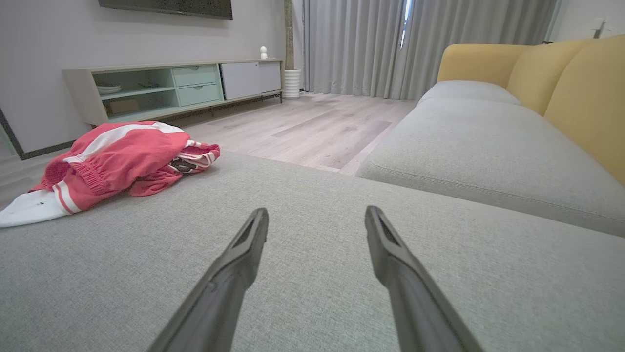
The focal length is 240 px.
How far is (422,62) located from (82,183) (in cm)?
365.4

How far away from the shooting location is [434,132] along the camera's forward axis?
0.672 meters

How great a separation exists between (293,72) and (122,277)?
335.7 centimetres

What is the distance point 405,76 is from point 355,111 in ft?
3.978

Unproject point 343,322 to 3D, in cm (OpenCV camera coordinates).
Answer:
(2.3, 9.5, 17.8)

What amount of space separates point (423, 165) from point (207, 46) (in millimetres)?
2630

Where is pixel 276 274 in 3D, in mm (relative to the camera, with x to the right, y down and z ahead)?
(-33, 71, 217)

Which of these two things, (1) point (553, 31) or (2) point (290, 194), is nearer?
(2) point (290, 194)

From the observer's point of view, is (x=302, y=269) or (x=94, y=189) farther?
(x=94, y=189)

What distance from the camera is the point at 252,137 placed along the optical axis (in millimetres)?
1827

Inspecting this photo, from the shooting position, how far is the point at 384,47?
3193 millimetres

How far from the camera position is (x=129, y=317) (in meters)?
0.189

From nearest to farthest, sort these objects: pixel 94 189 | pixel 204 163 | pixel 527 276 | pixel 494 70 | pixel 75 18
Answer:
pixel 527 276 < pixel 94 189 < pixel 204 163 < pixel 75 18 < pixel 494 70

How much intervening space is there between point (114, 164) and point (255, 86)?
8.330ft

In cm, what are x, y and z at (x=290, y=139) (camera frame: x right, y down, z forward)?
(-16.9, -42.4, 180.7)

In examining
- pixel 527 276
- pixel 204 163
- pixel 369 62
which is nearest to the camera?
pixel 527 276

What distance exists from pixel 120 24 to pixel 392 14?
2.940 m

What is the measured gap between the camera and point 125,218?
0.984 ft

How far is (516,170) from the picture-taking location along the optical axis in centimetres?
48.2

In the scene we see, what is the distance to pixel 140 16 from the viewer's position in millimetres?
1811

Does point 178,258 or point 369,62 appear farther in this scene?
point 369,62

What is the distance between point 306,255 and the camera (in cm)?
23.6

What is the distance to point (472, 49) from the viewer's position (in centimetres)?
213.0
